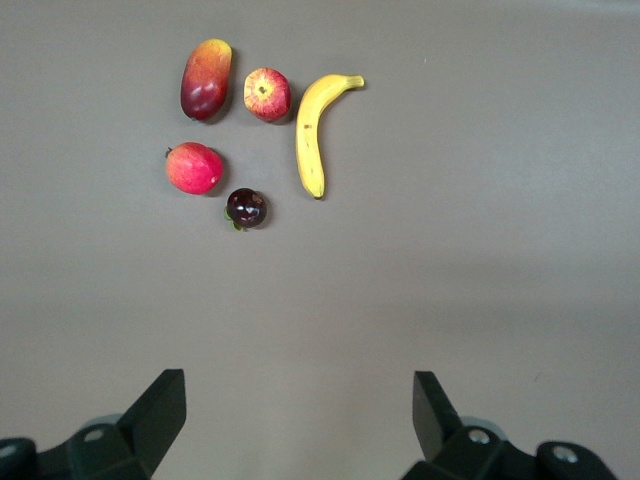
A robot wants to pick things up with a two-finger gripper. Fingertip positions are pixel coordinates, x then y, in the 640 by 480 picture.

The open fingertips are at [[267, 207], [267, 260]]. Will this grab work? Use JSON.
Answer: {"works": false, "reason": "finger_hits_object"}

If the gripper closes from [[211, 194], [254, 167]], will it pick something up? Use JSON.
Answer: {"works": false, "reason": "misses"}

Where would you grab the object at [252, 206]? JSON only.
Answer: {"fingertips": [[247, 182], [248, 235]]}

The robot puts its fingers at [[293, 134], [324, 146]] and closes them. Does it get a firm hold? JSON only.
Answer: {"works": true}

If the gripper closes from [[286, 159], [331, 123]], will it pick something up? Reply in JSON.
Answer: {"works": true}

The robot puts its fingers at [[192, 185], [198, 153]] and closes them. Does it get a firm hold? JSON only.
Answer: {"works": false, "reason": "too_narrow"}

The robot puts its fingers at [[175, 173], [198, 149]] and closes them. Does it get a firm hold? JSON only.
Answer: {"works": false, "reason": "too_narrow"}

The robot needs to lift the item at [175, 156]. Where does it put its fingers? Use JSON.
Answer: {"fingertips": [[189, 198], [202, 139]]}

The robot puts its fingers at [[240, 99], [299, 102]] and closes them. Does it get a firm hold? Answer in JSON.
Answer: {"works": true}

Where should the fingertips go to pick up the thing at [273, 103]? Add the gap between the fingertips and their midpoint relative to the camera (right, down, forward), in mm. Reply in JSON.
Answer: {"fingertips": [[245, 116], [294, 79]], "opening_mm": 90, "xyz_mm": [-79, -217, 573]}

